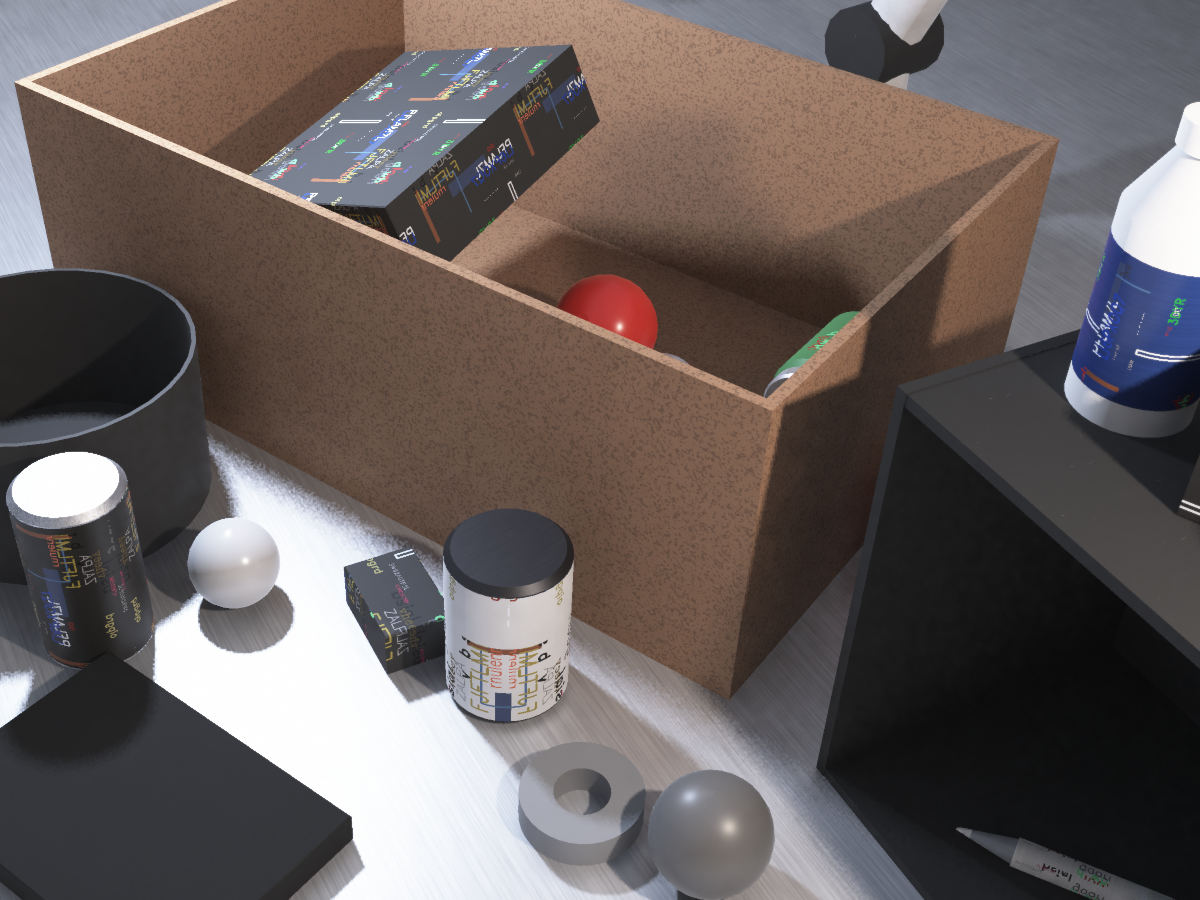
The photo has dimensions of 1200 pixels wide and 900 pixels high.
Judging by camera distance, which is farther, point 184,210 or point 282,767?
point 184,210

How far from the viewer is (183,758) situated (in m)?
0.822

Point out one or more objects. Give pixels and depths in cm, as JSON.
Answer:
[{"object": "ball", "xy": [711, 834], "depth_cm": 75.1}]

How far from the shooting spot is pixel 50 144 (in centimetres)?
103.3

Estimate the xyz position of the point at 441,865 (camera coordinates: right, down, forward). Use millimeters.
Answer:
(-85, 223, 800)

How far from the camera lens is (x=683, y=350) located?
118.7 centimetres

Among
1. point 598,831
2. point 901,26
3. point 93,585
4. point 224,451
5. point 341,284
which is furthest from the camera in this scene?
point 901,26

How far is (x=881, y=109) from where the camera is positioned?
1.089m

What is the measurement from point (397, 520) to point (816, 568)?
28.5 cm

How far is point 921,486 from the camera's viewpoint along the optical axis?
73.8 cm

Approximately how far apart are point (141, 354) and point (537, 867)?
0.491m

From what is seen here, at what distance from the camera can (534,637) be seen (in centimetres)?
83.6

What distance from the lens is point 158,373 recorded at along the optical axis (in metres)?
1.066

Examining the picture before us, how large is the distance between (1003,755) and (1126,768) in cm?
7.1

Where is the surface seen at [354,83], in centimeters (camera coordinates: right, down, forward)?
(-21.5, -32.1, 130.0)

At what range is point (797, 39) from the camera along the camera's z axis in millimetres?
1691

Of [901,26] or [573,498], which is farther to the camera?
[901,26]

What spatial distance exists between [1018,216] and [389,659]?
1.698 ft
